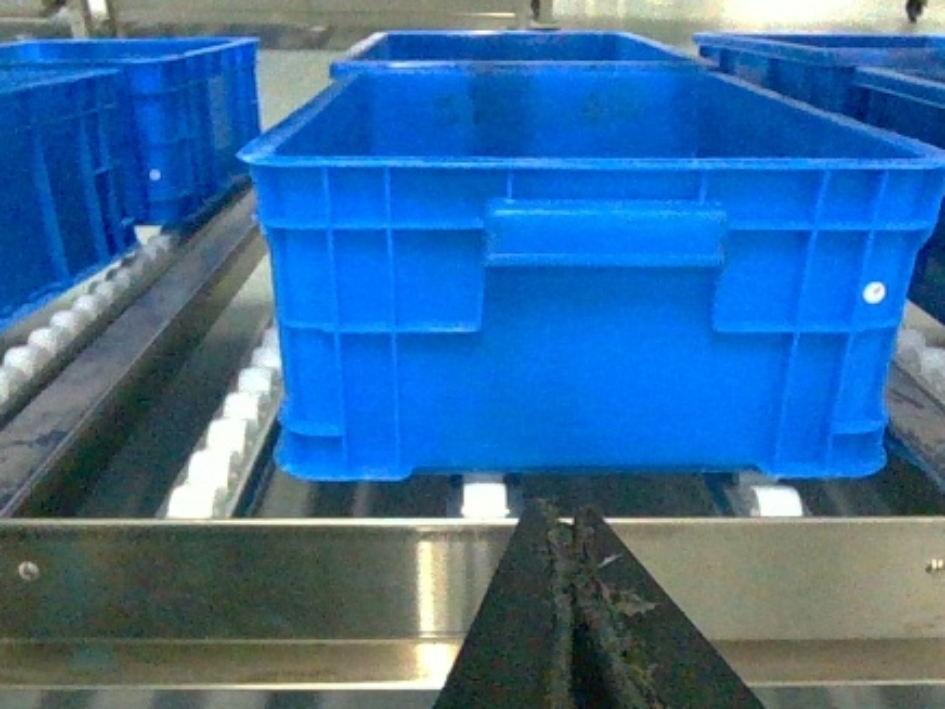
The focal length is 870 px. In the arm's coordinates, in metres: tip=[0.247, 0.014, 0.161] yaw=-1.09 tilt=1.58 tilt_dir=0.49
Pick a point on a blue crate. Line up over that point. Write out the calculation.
Blue crate: at (510, 295)
Where the gripper would land: (558, 564)
Error right in the image: about 0.001 m
Error up in the image: about 0.287 m
Image right, in the arm's axes = (cos(yaw), sin(yaw)) = (cos(-1.09), sin(-1.09)) = (0.462, -0.887)
Image up, in the arm's axes = (-sin(yaw), cos(yaw)) = (0.887, 0.462)
Move = error right * image right + error up * image up = 0.001 * (0.462, -0.887) + 0.287 * (0.887, 0.462) = (0.255, 0.132) m
New position = tip + move = (0.247, 0.014) + (0.255, 0.132) = (0.502, 0.146) m
Distance to move = sqrt(0.255^2 + 0.132^2) = 0.287 m
Lined up to begin with (within 0.02 m)? 0.287 >= 0.02, so no
